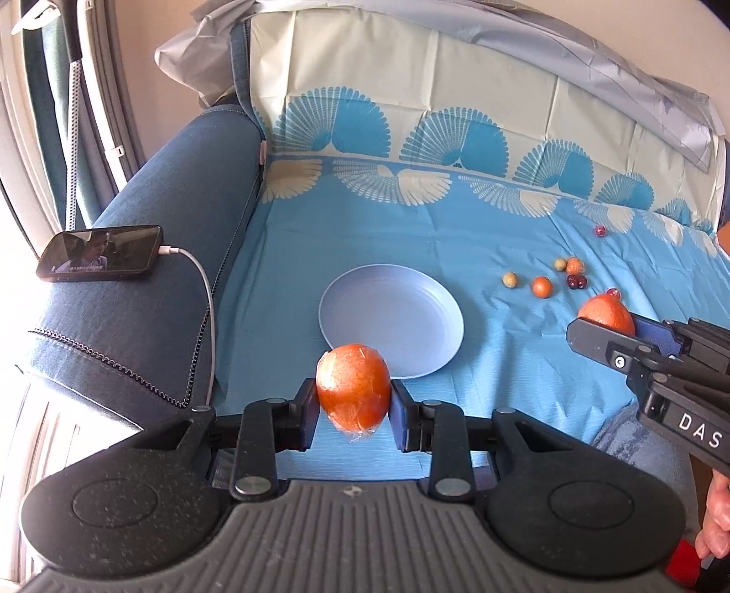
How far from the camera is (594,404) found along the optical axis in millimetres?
383

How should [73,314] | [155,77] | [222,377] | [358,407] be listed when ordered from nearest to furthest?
[358,407] < [73,314] < [222,377] < [155,77]

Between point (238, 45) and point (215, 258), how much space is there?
497mm

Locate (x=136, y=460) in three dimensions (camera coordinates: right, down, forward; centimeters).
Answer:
(-5.0, 3.5, 6.0)

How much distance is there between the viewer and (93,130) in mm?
560

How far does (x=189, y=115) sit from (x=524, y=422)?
107.7 cm

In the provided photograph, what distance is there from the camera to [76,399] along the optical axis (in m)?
0.217

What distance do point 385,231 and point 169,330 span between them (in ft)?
1.373

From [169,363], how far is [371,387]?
0.258m

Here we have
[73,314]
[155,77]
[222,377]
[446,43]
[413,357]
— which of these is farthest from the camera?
[155,77]

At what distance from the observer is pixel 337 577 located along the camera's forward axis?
3.8 cm

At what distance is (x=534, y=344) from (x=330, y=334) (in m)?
0.301

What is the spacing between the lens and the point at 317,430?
363 millimetres

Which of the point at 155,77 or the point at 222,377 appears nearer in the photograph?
the point at 222,377

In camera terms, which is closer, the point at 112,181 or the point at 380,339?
the point at 380,339

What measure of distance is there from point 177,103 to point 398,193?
0.714 meters

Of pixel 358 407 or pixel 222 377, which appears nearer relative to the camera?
pixel 358 407

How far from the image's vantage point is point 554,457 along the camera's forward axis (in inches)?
2.51

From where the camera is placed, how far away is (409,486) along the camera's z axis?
6.1cm

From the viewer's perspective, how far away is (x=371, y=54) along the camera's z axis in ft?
1.867

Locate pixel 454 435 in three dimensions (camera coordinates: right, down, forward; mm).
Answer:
(26, 34, 82)

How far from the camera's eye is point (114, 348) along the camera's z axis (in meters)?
0.249

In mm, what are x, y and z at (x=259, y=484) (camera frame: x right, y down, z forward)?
(-20, 37, 60)
